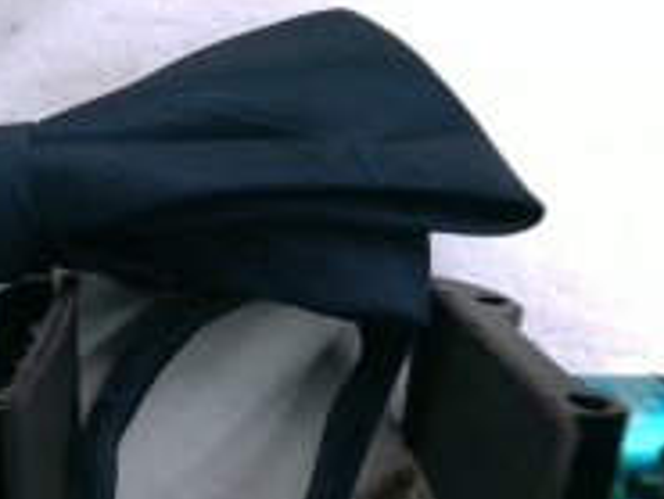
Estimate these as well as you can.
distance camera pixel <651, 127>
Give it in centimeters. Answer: 12.8 centimeters
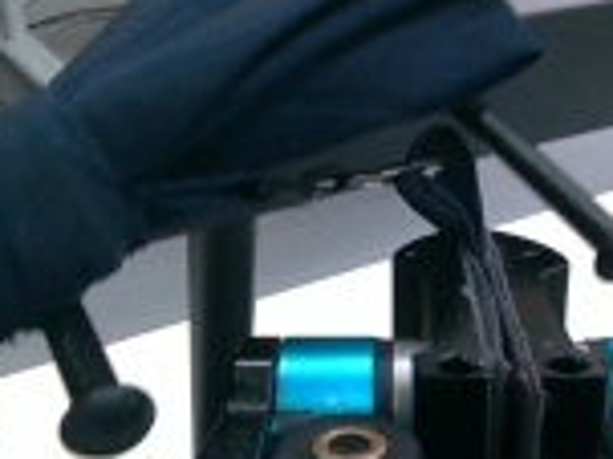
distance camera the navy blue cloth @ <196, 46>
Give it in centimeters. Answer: 8.8 centimeters
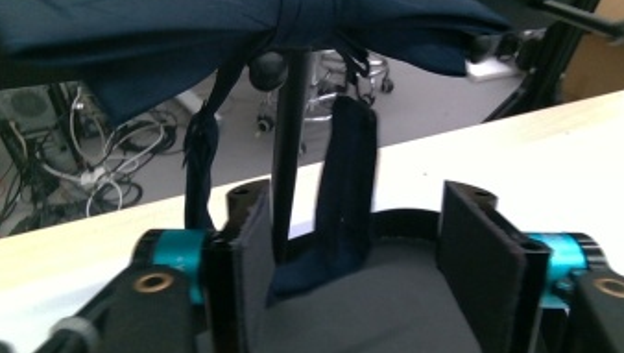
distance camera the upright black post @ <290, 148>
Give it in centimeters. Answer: 17.1 centimeters
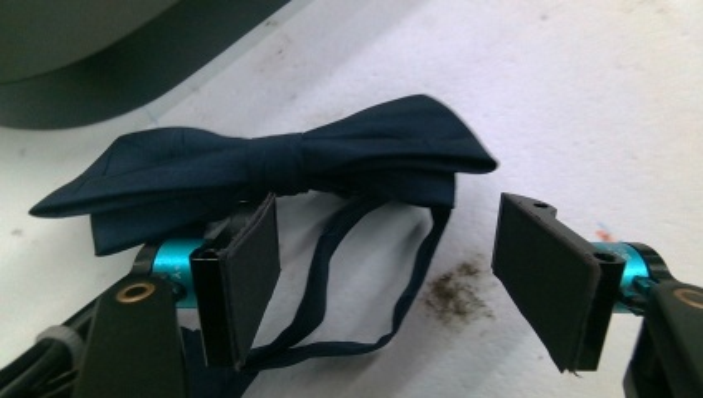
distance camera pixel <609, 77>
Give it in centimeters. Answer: 13.9 centimeters
